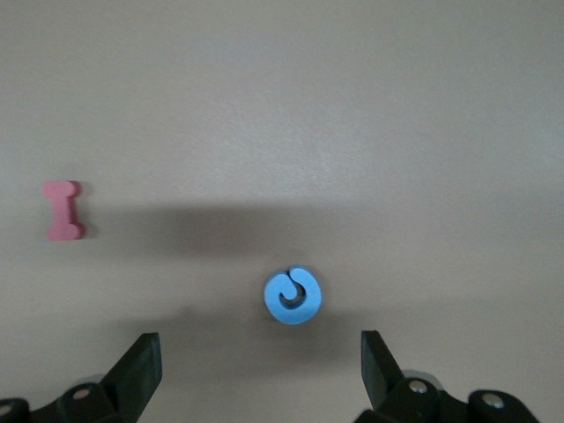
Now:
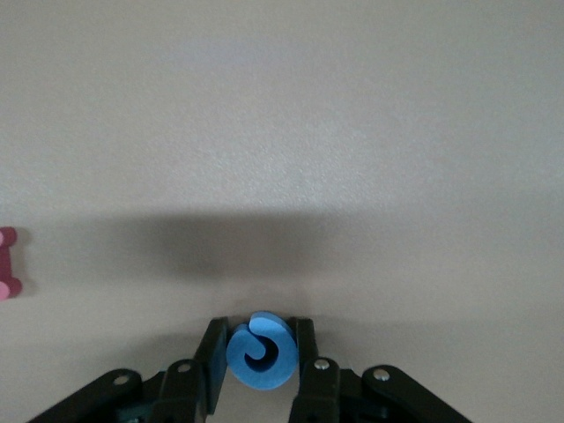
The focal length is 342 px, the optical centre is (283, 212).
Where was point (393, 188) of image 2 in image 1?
[387, 158]
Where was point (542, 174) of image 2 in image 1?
[505, 152]
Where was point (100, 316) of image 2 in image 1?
[149, 256]
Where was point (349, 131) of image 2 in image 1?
[353, 111]
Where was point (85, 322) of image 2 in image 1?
[136, 260]
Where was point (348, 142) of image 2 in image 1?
[352, 120]
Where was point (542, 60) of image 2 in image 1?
[510, 59]
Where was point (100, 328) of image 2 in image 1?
[148, 265]
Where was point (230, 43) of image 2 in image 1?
[259, 34]
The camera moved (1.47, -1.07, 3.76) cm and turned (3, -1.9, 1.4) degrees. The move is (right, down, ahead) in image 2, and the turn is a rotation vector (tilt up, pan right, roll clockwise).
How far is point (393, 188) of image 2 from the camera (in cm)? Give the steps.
Match in image 1: (387, 158)
Lens distortion: small
Corrected for the turn = (387, 158) rotated by (-3, 1.9, -1.4) degrees = (398, 173)
Disparity in y = 173 - 188 = -15 px
Pixels from centre = 173 - 212 = -39 px
Depth = (focal length * move down - pixels from centre * move ahead) / disparity = (342 * (-1.07) - (-39) * 3.76) / (-15) = (-365.94 - (-146.64)) / (-15) = -219.3 / (-15) = 14.6 cm
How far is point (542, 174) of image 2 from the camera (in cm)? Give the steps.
Match in image 1: (505, 152)
Lens distortion: small
Corrected for the turn = (505, 152) rotated by (-3, 1.9, -1.4) degrees = (518, 164)
Disparity in x = 518 - 542 = -24 px
Pixels from centre = 518 - 283 = 235 px
Depth = (focal length * move right - pixels from centre * move ahead) / disparity = (342 * 1.47 - 235 * 3.76) / (-24) = (502.74 - 883.6) / (-24) = -380.86 / (-24) = 15.9 cm
